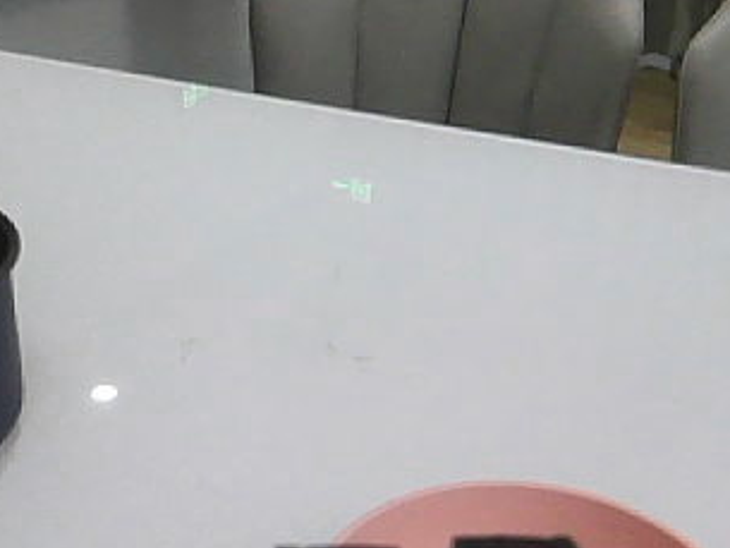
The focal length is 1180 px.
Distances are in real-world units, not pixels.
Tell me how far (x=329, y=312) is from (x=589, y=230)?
216mm

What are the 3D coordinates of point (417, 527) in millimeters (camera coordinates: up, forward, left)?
(-86, 398, -18)

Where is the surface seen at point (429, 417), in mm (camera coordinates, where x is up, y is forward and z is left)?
(-69, 562, -31)

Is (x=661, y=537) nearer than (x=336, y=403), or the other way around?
(x=661, y=537)

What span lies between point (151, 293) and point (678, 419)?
0.986ft

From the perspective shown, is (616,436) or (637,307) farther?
(637,307)

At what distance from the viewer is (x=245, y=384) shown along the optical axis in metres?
0.584

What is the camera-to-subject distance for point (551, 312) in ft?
2.200

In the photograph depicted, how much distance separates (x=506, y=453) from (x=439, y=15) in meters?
0.997

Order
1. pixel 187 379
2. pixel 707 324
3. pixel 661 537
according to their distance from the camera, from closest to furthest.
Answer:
pixel 661 537 < pixel 187 379 < pixel 707 324

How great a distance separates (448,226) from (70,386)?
0.297 metres

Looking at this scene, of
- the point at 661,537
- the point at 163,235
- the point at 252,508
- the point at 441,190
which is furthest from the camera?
the point at 441,190

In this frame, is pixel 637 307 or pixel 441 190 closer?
pixel 637 307

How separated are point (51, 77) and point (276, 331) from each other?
521 mm

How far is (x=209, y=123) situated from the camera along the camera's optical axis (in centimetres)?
96.3

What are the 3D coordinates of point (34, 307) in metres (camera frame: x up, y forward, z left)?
(-0.019, 0.655, 0.181)

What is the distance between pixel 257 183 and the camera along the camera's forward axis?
2.765 feet

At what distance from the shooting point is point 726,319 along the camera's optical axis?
0.668m

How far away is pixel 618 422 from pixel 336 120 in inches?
19.06

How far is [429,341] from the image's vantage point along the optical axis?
0.633 m

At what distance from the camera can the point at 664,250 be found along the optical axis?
75.9 centimetres

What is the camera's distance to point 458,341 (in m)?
0.634

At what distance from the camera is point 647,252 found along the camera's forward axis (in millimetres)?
754
